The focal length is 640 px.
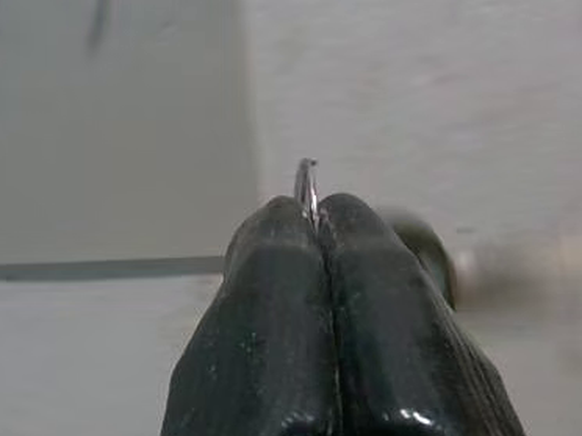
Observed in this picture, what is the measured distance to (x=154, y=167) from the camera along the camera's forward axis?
30.5 cm

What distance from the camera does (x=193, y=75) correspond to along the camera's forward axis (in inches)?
11.43

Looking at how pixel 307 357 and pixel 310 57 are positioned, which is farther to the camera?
pixel 310 57

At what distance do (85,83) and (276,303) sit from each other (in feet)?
0.86

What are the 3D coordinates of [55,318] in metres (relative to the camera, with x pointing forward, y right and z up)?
(0.338, -0.128, -0.054)

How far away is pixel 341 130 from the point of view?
0.954ft

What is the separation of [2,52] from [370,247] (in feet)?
0.93

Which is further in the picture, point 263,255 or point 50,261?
point 50,261

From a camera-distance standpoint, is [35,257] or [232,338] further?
[35,257]

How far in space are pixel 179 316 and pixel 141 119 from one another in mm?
103

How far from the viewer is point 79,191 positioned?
31.4 cm

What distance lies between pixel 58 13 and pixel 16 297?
0.505ft

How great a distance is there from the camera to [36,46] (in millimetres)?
296

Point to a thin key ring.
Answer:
[304,185]

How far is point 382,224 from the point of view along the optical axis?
0.09 metres

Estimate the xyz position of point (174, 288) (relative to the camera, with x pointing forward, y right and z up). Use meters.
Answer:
(0.322, -0.060, -0.036)

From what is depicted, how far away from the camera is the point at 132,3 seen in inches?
11.21

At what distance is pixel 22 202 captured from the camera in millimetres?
320
